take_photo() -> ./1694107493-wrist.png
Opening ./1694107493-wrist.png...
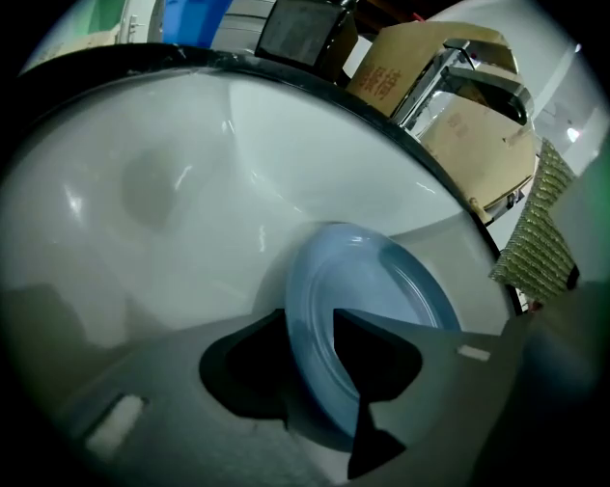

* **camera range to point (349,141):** 126 mm
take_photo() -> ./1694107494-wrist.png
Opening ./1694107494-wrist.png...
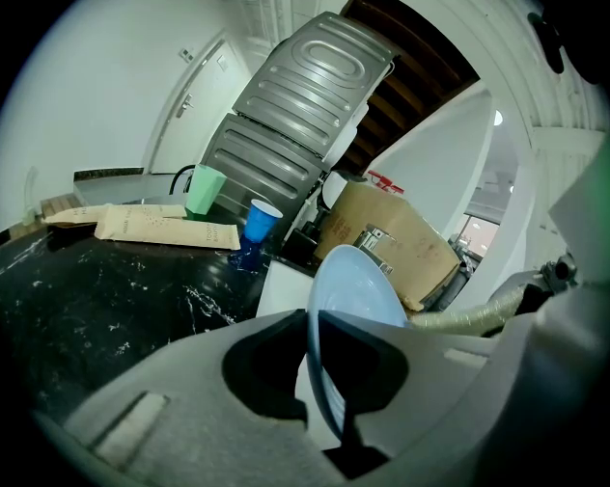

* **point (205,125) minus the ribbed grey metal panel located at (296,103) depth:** 1043 mm
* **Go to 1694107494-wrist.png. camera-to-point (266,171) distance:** 568 mm
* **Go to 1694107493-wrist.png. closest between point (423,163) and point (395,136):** point (395,136)
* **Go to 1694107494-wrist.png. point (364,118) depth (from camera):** 1307 mm
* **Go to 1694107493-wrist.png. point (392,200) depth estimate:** 180 mm
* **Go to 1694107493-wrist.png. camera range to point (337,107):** 102 mm
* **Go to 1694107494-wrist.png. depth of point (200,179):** 235 mm
